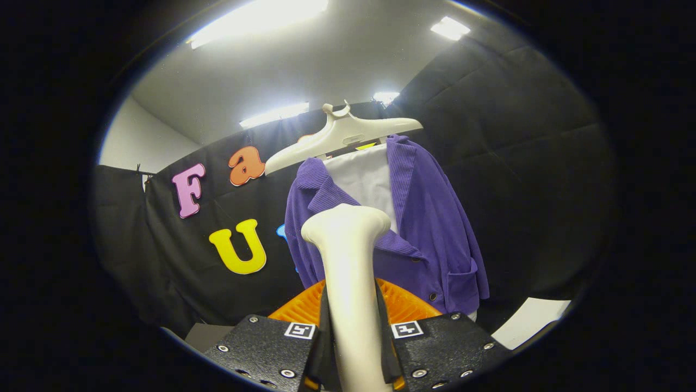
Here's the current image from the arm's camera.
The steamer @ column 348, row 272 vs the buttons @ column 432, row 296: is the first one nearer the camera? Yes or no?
Yes
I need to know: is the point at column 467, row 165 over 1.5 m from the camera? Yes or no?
No
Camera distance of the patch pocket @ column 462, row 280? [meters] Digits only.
0.296
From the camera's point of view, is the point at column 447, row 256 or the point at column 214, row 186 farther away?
point at column 214, row 186
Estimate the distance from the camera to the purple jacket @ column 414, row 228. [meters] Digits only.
0.324
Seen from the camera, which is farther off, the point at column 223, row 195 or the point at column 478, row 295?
point at column 223, row 195
